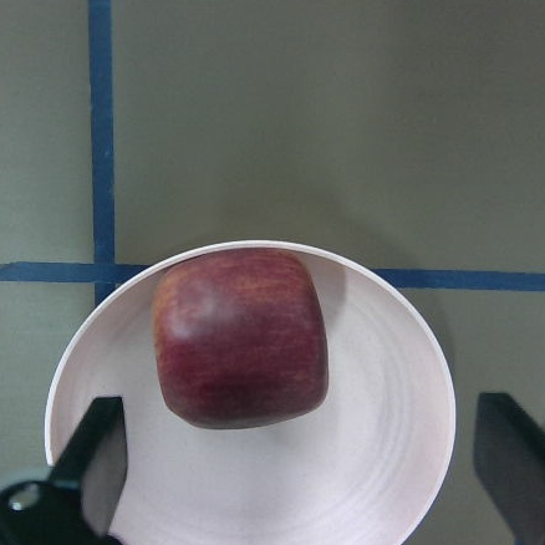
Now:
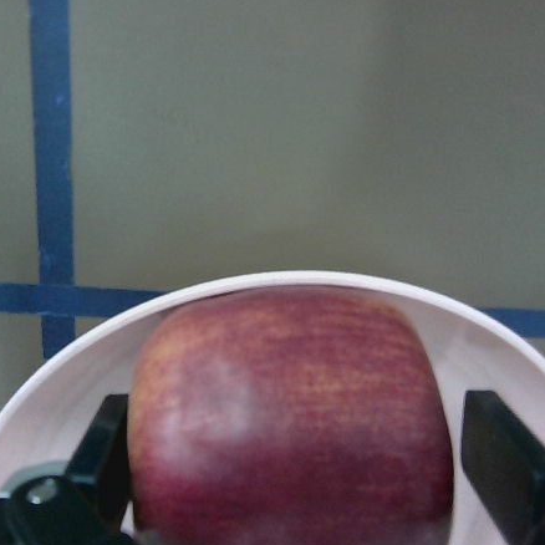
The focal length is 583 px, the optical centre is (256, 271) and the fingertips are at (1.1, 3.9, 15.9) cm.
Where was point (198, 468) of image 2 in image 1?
[189, 330]
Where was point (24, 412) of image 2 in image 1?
[87, 337]
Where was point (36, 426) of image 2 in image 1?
[93, 350]
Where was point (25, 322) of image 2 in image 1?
[85, 288]
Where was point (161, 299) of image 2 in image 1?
[165, 261]
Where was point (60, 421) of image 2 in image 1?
[107, 350]
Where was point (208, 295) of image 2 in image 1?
[190, 257]
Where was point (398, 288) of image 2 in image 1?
[298, 247]
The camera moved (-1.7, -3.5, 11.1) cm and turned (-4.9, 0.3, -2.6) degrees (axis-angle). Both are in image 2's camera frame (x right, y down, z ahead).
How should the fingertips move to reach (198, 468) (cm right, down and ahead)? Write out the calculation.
Same point in image 1: (189, 330)
Lens distortion: small
Without the rotation = (189, 330) rotated by (4.9, -0.3, 2.6) degrees = (185, 277)
Disparity in y = 277 − 468 = -191 px
Pixels from centre = 277 − 271 = 6 px
Depth = (focal length × move down − pixels from centre × move ahead) / disparity = (583 × (-3.5) − 6 × 11.1) / (-191) = (-2040.5 − 66.6) / (-191) = -2107.1 / (-191) = 11.0 cm
Right of the camera = (x − centre x) × depth / focal length = (198 − 256) × 11.0 / 583 = -1.1 cm
Down from the camera = (y − centre y) × depth / focal length = (468 − 271) × 11.0 / 583 = 3.7 cm
Offset = (right, down, depth) − fingertips = (-1.1, 3.7, 11.0) − (1.1, 3.9, 15.9) = (-2.2, -0.2, -4.9) cm
Between the fingers? maybe
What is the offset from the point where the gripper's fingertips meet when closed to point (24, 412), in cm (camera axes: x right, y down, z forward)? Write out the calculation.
Same point in image 1: (87, 337)
Lens distortion: small
Without the rotation = (87, 337) rotated by (4.9, -0.3, 2.6) degrees = (83, 279)
Disparity in y = 279 − 412 = -133 px
Pixels from centre = 279 − 271 = 8 px
Depth = (focal length × move down − pixels from centre × move ahead) / disparity = (583 × (-3.5) − 8 × 11.1) / (-133) = (-2040.5 − 88.8) / (-133) = -2129.3 / (-133) = 16.0 cm
Right of the camera = (x − centre x) × depth / focal length = (24 − 256) × 16.0 / 583 = -6.4 cm
Down from the camera = (y − centre y) × depth / focal length = (412 − 271) × 16.0 / 583 = 3.9 cm
Offset = (right, down, depth) − fingertips = (-6.4, 3.9, 16.0) − (1.1, 3.9, 15.9) = (-7.5, 0.0, 0.1) cm
Between the fingers? no
